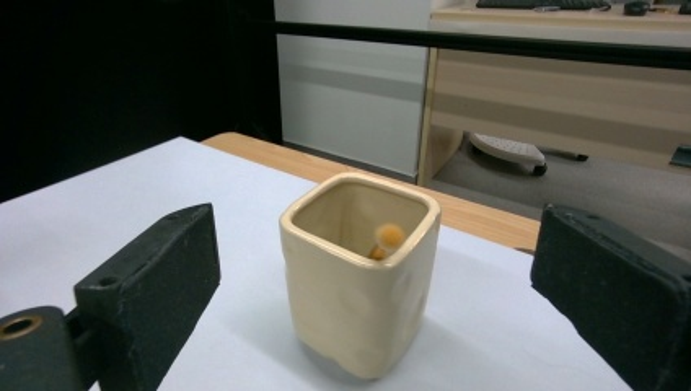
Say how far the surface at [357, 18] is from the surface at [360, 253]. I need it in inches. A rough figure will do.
approximately 51 in
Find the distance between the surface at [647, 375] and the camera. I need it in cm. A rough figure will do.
approximately 6 cm
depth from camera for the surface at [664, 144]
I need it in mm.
approximately 1047 mm
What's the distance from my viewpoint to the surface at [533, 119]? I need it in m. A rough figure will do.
approximately 1.22 m
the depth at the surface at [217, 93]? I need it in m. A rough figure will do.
approximately 1.50 m
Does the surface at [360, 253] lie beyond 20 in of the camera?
no
